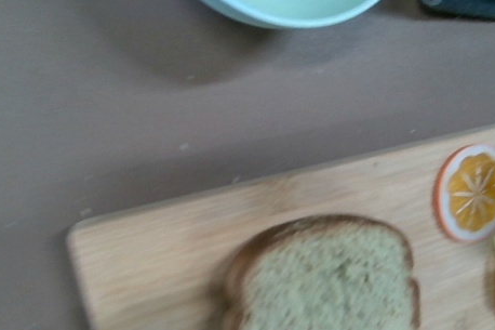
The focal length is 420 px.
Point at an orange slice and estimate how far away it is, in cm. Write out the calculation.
Pixel: (472, 183)
Edge pixels: (472, 145), (472, 240)
Apparent size = 240 - 145 = 95 px
Actual size ~ 5.8 cm
Distance from the camera = focal length * actual size / apparent size = 420 * 5.8 / 95 = 25.6 cm
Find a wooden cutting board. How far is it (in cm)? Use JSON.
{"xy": [151, 263], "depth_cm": 19.4}
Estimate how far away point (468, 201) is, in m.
0.248
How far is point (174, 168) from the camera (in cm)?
20.5
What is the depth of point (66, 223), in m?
0.192
